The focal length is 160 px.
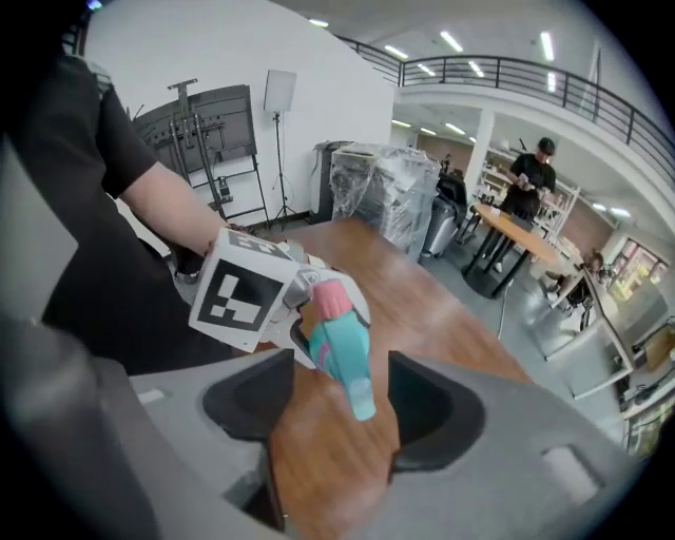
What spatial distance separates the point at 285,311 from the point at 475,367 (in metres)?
0.42

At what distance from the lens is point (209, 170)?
38.83 inches

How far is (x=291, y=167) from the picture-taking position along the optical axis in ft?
5.17

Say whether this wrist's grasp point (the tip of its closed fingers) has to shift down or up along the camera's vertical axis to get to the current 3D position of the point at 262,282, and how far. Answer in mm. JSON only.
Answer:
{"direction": "up", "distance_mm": 45}

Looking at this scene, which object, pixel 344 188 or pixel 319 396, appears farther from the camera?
pixel 344 188

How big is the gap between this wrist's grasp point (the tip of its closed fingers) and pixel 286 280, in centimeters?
6.0

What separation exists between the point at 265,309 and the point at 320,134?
7.073 feet

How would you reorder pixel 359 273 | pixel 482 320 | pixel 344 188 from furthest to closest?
pixel 482 320, pixel 344 188, pixel 359 273

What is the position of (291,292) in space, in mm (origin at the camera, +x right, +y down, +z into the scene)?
(-42, 19, 135)

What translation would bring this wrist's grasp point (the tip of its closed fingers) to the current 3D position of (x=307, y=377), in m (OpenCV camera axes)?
(-0.055, 0.152, 0.166)

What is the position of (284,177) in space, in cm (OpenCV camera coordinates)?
(-62.6, -106.5, 160.4)

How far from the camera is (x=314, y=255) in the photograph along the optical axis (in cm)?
51.8

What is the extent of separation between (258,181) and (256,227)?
0.56 m

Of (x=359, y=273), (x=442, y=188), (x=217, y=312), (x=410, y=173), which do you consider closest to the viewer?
(x=217, y=312)

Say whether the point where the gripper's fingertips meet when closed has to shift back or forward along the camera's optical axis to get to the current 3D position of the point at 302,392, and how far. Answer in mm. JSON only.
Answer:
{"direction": "forward", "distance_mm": 145}

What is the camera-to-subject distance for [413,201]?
86.7cm

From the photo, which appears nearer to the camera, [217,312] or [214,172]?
[217,312]

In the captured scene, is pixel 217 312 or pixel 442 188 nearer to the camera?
pixel 217 312

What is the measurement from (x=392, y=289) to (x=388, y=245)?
212 millimetres

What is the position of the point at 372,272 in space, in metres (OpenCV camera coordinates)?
(0.100, 0.004, 0.472)

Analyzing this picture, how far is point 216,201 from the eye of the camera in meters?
1.17

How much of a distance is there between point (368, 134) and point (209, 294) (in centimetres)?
266.8

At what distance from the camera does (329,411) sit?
0.23 metres

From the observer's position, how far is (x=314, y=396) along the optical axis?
0.25 meters

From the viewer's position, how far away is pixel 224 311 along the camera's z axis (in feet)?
0.33

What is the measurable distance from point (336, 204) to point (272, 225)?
1.21 m

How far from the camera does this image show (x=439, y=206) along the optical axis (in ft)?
4.14
